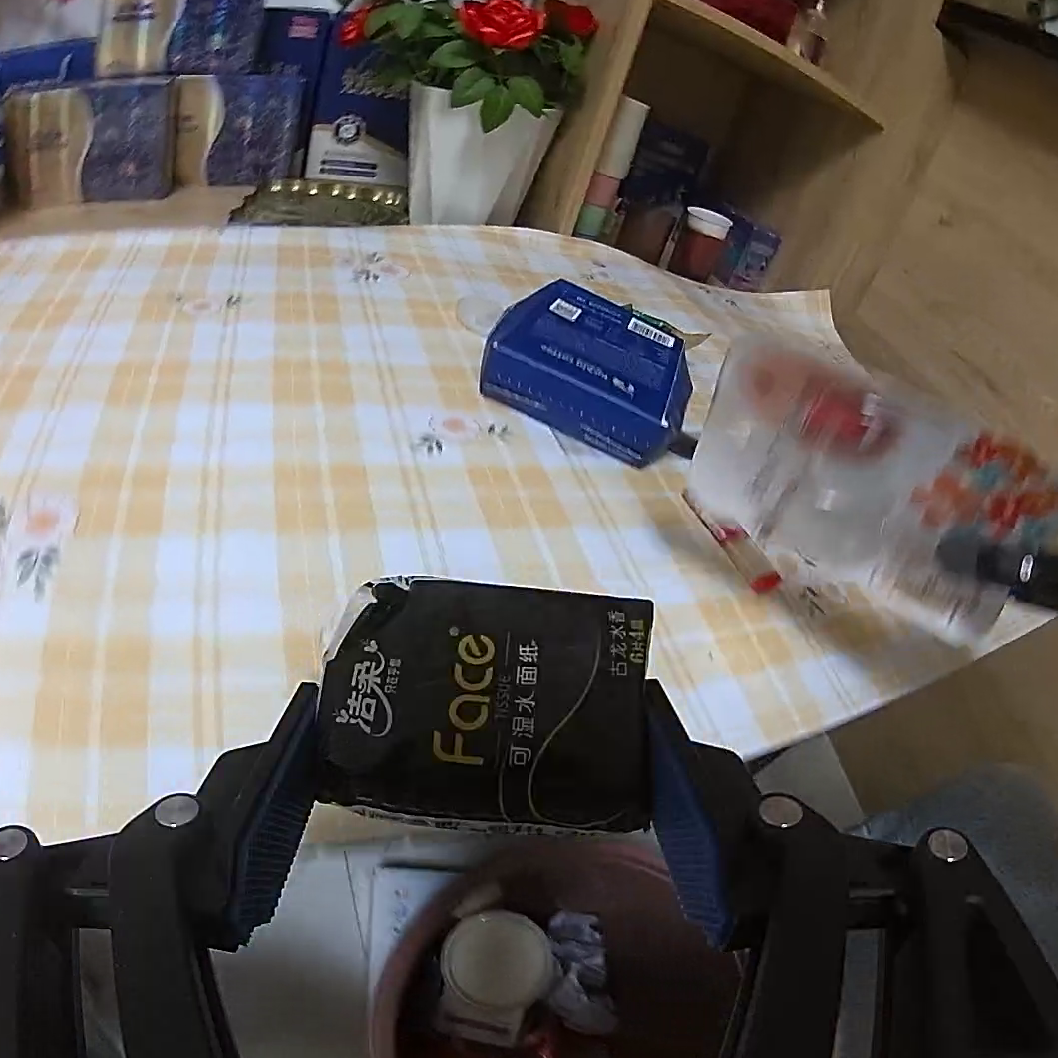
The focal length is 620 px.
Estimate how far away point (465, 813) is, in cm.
10.2
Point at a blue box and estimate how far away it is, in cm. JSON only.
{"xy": [585, 369], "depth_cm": 37.3}
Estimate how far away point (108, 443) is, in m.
0.289
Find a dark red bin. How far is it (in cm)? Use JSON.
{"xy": [421, 1047], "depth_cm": 36.3}
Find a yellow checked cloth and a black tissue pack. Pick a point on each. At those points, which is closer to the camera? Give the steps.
Yellow checked cloth: at (82, 469), depth ≈ 27.3 cm
Black tissue pack: at (491, 698), depth ≈ 10.9 cm
Compare the depths: 10.9 < 27.3
Closer: black tissue pack
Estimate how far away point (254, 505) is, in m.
0.287
